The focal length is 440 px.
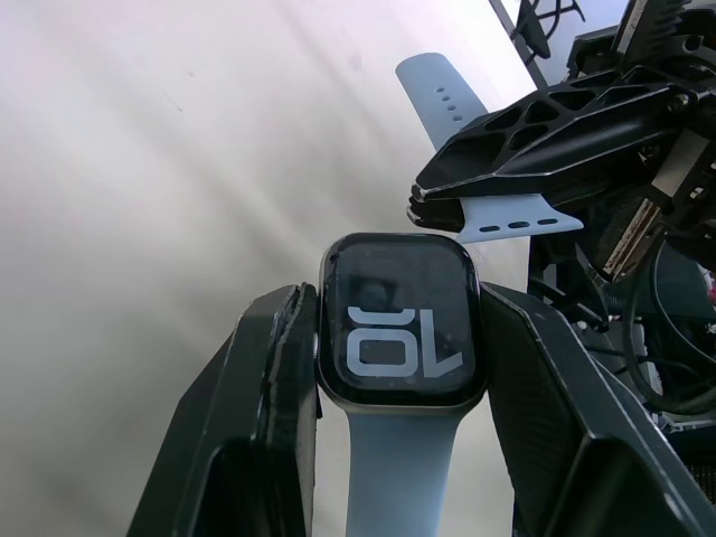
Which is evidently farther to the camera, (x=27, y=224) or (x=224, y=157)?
(x=224, y=157)

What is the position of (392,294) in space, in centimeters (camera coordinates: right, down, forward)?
(0.8, 0.6, 9.2)

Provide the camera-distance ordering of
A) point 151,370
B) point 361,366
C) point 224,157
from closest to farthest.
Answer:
point 361,366, point 151,370, point 224,157

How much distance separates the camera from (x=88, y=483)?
9.7 cm

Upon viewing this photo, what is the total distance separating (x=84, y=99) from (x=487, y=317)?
0.399ft

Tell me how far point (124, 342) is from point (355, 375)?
0.064 metres

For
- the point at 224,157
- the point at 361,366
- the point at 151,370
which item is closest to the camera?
the point at 361,366

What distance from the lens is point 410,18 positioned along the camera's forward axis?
298 millimetres

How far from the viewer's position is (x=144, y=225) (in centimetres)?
12.3

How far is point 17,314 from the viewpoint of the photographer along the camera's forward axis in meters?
0.097

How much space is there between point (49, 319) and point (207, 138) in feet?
0.246

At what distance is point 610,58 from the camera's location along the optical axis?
132 mm

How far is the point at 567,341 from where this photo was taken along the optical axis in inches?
2.71

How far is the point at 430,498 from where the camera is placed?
0.091m

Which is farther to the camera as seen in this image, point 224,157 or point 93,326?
point 224,157

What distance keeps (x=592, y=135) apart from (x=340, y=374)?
86 millimetres

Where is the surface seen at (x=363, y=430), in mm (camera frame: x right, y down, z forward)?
(1, 31, 85)

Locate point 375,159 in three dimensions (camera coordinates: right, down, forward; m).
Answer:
(0.009, -0.052, 0.213)

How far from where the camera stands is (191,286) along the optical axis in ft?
0.419

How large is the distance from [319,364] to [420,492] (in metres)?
0.035

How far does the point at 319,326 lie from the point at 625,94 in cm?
9.9

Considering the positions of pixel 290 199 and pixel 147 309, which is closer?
pixel 147 309

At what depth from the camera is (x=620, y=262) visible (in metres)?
0.148
